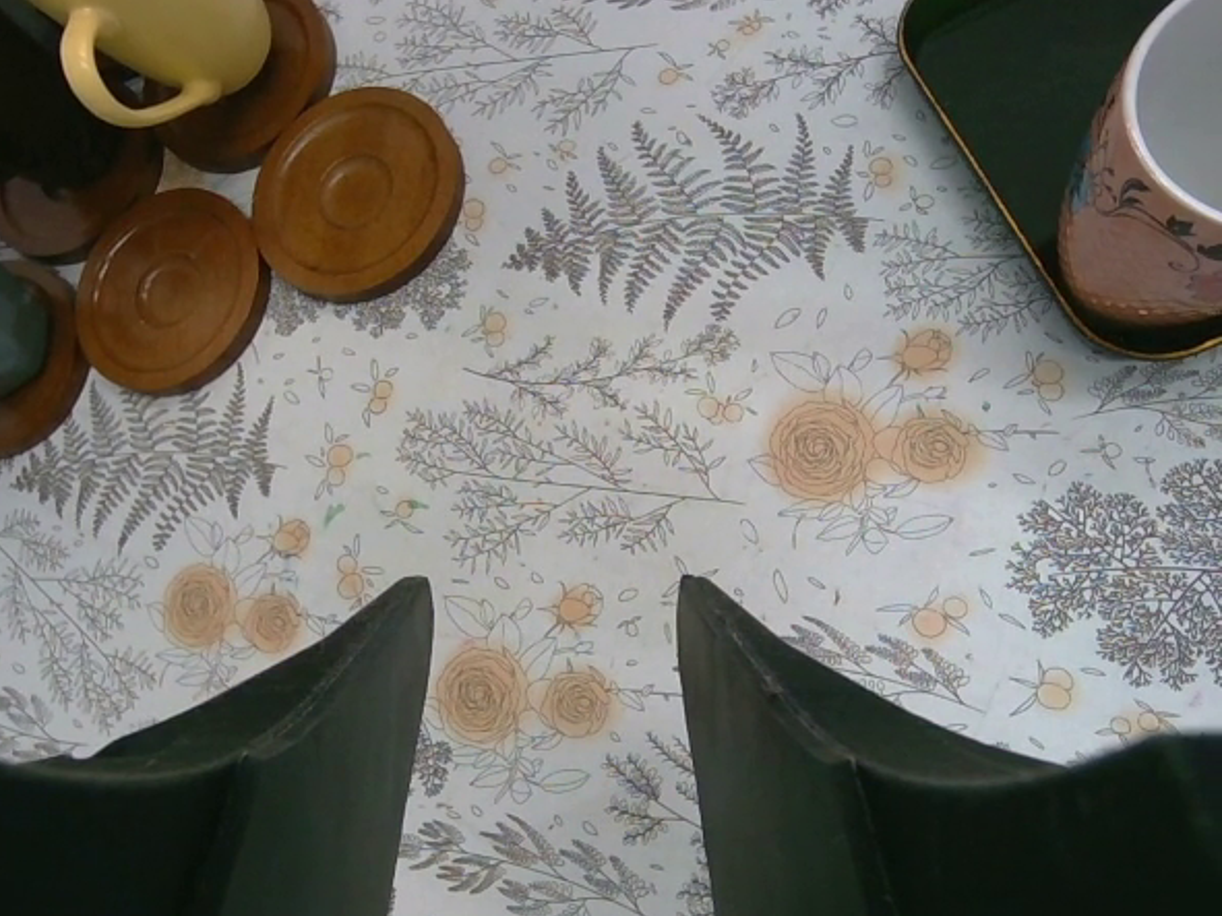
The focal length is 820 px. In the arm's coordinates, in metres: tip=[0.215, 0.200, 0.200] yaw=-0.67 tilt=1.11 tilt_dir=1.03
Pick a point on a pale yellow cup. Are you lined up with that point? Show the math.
Pale yellow cup: pixel (199, 40)
Spot straight below the gripper: (682, 638)
Gap right in the picture ≈ -0.202 m
Gap up in the picture ≈ 0.268 m
Picture right, in the arm's axes = (cos(yaw), sin(yaw)) = (cos(-0.67), sin(-0.67)) = (0.784, -0.621)
Picture up, in the arm's axes = (-sin(yaw), cos(yaw)) = (0.621, 0.784)
Move = gap right * picture right + gap up * picture up = -0.202 * (0.784, -0.621) + 0.268 * (0.621, 0.784) = (0.008, 0.336) m
New position = tip + move = (0.215, 0.200) + (0.008, 0.336) = (0.223, 0.536) m
Length of the move = sqrt(0.008^2 + 0.336^2) = 0.336 m
Lined up (within 0.02 m)? 0.336 >= 0.02, so no
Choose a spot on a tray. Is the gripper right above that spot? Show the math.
Tray: pixel (1018, 65)
Spot straight below the gripper: (682, 638)
Gap right in the picture ≈ 0.145 m
Gap up in the picture ≈ 0.227 m
Picture right, in the arm's axes = (cos(yaw), sin(yaw)) = (cos(-0.67), sin(-0.67)) = (0.784, -0.621)
Picture up, in the arm's axes = (-sin(yaw), cos(yaw)) = (0.621, 0.784)
Move = gap right * picture right + gap up * picture up = 0.145 * (0.784, -0.621) + 0.227 * (0.621, 0.784) = (0.255, 0.088) m
New position = tip + move = (0.215, 0.200) + (0.255, 0.088) = (0.470, 0.288) m
Length of the move = sqrt(0.255^2 + 0.088^2) = 0.270 m
Lined up (within 0.02 m)? 0.270 >= 0.02, so no
